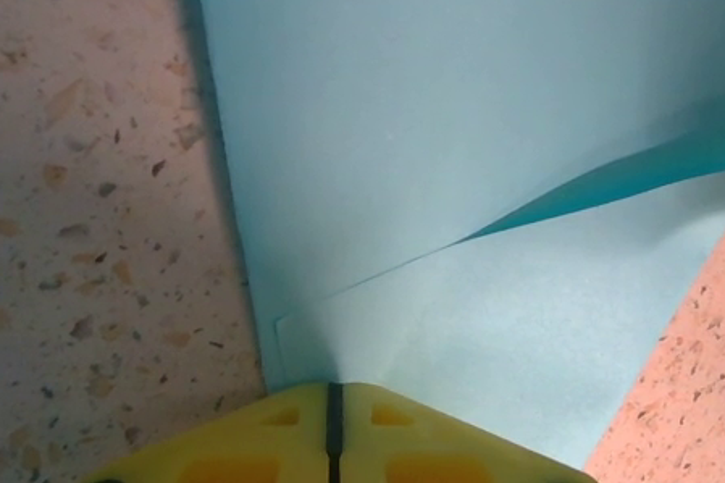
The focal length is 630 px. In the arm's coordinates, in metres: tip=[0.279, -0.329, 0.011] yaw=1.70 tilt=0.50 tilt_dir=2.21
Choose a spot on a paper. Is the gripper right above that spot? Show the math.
Paper: pixel (499, 125)
Where the gripper would land: (331, 411)
Gap right in the image: about 0.028 m
Gap up in the image: about 0.042 m
Image right, in the arm's axes = (cos(yaw), sin(yaw)) = (cos(1.70), sin(1.70)) = (-0.129, 0.992)
Image up, in the arm's axes = (-sin(yaw), cos(yaw)) = (-0.992, -0.129)
Move = gap right * image right + gap up * image up = 0.028 * (-0.129, 0.992) + 0.042 * (-0.992, -0.129) = (-0.045, 0.022) m
Goal = tip + move = (0.279, -0.329) + (-0.045, 0.022) = (0.234, -0.307) m
Distance to move = sqrt((-0.045)^2 + 0.022^2) = 0.050 m
Lined up (within 0.02 m)? 0.050 >= 0.02, so no
